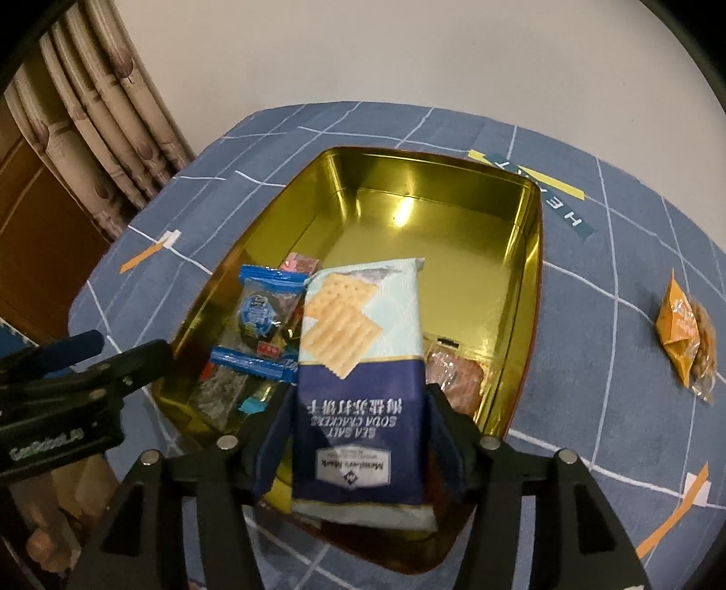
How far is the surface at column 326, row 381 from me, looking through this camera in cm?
11.0 cm
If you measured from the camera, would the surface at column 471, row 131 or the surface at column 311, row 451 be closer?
the surface at column 311, row 451
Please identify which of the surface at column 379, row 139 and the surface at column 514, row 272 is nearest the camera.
the surface at column 514, row 272
